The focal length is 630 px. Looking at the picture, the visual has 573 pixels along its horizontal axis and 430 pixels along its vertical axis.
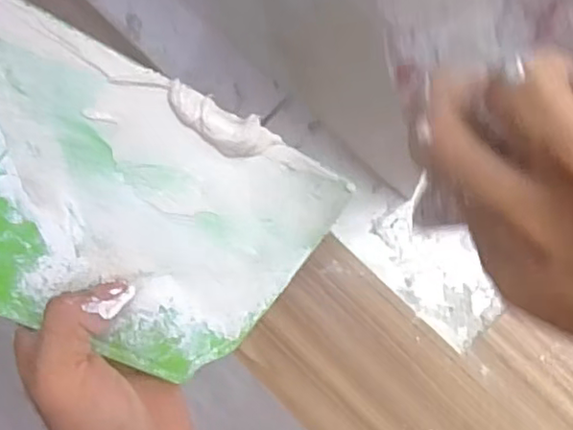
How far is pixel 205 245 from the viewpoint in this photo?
11.91 inches

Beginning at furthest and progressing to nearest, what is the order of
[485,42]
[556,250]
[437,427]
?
1. [437,427]
2. [485,42]
3. [556,250]

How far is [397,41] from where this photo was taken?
280 millimetres

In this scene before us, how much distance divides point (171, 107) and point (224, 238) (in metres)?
0.06

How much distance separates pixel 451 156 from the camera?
20.5 cm

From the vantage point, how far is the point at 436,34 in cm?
26.8

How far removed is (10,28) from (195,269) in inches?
5.03

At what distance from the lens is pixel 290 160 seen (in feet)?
1.01

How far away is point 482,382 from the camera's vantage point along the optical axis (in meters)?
0.57

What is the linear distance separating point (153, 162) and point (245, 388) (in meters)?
0.36

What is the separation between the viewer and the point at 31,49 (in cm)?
27.4

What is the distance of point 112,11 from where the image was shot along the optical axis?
2.335 feet

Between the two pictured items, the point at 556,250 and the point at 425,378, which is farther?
the point at 425,378

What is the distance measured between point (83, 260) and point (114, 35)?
1.532 ft

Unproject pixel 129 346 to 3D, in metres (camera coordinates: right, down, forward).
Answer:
(-0.079, 0.066, 0.304)

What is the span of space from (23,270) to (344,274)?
37.4 cm

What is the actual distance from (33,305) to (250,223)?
0.11 metres

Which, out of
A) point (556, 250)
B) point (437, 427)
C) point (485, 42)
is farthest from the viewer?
point (437, 427)

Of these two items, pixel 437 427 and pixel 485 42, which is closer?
pixel 485 42

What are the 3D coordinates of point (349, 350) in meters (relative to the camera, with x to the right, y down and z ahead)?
(0.061, 0.133, 0.597)

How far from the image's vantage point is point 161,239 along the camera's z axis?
297 millimetres

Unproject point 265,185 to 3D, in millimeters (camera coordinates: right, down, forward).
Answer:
(-10, -12, 304)
